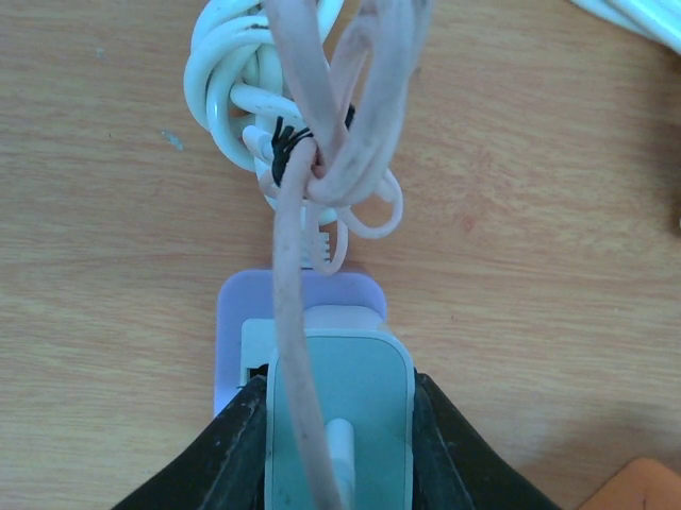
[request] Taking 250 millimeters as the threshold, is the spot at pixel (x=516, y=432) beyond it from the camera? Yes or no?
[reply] no
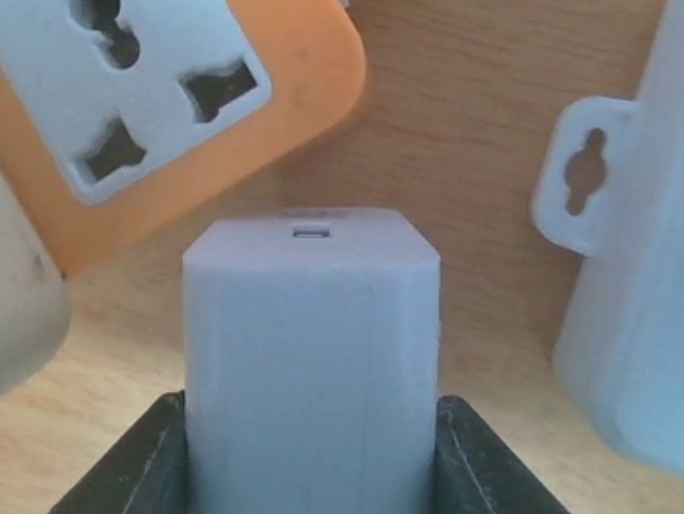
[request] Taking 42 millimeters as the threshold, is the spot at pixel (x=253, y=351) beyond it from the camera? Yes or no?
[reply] yes
